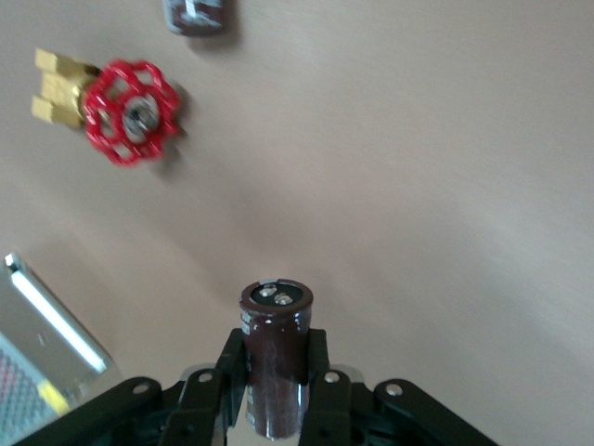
Prompt: The red handwheel valve at pixel (131, 111) or the electrolytic capacitor at pixel (276, 357), farther from camera?
Response: red handwheel valve

Prompt: The point at (525, 159) or the point at (125, 346), farther from camera?
Response: point at (125, 346)

Prompt: The point at (306, 426) or the point at (126, 243), farther from camera?
Response: point at (126, 243)

Prompt: The point at (567, 184) or the point at (315, 432), farther from camera?
Response: point at (567, 184)

Prompt: How far does the point at (328, 153) lie from the point of view of this shot? [centimetres]
Response: 19.8

Prompt: Please compute the straight-line distance between the red handwheel valve at pixel (131, 111) and the electrolytic capacitor at pixel (276, 357). [centimetres]
Response: 12.9

Prompt: Checking: how far is the point at (126, 243) from the point at (567, 184)? [centimetres]
Response: 25.7

